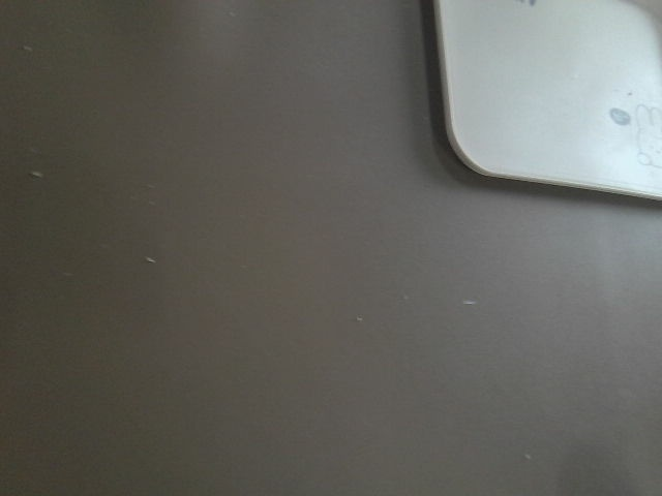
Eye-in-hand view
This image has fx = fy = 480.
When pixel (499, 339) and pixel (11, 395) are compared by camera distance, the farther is pixel (499, 339).
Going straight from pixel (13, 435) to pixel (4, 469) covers 1.5 cm.
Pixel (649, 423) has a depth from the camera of 39.0 cm.
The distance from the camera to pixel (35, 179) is 24.9 cm.
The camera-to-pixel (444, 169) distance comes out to 35.3 cm.
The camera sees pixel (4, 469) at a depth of 22.3 cm.
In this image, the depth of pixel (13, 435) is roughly 22.7 cm.
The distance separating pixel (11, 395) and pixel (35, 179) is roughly 10.8 cm.
